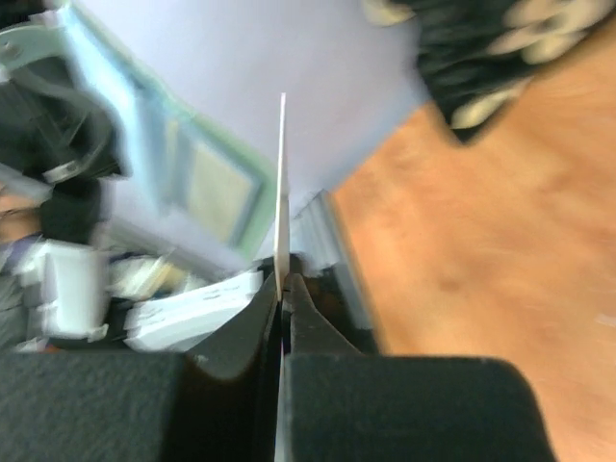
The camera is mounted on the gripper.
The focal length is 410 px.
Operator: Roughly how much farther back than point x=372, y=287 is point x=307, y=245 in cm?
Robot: 17.8 centimetres.
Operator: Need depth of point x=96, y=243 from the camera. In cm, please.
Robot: 45.6 centimetres.
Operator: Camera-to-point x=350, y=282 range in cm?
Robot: 62.6 centimetres.
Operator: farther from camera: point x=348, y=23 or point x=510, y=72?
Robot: Point x=348, y=23.
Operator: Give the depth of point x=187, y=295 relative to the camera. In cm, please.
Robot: 57.0 centimetres.
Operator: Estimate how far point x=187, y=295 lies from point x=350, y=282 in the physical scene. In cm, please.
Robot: 23.8 centimetres.
